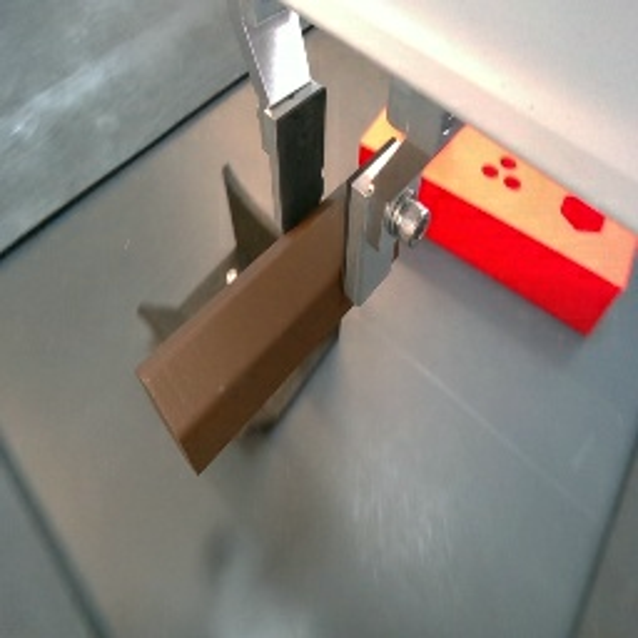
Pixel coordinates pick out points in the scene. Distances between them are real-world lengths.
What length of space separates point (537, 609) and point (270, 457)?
184 millimetres

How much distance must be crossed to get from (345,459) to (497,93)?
0.805 feet

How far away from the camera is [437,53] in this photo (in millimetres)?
63

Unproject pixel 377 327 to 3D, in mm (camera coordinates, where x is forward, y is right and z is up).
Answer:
(330, 56, -6)

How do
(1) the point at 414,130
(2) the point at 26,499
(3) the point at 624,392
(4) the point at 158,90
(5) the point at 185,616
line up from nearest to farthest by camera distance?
(1) the point at 414,130 < (5) the point at 185,616 < (2) the point at 26,499 < (3) the point at 624,392 < (4) the point at 158,90

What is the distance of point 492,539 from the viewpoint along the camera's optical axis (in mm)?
255

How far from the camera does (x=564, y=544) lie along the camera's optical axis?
9.93 inches

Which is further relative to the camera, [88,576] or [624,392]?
[624,392]

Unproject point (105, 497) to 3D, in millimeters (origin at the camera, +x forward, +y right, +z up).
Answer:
(272, -145, -95)

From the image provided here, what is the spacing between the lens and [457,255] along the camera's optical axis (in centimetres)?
36.2

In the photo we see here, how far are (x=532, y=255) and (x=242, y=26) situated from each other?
0.933ft

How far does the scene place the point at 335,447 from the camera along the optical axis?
0.935 ft

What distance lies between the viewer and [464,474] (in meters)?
0.274

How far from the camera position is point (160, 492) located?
27.3 centimetres

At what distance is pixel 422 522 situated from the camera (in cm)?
26.1

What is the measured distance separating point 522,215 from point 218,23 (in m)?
0.396

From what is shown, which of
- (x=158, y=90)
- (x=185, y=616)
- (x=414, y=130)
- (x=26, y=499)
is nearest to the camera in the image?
(x=414, y=130)

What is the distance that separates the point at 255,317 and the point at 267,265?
0.050 feet

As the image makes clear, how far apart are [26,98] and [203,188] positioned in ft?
0.591

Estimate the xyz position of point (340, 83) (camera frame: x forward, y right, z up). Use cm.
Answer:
(49.4, 3.6, 22.5)

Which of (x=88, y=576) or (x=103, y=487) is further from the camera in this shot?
(x=103, y=487)

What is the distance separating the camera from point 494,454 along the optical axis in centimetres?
28.0
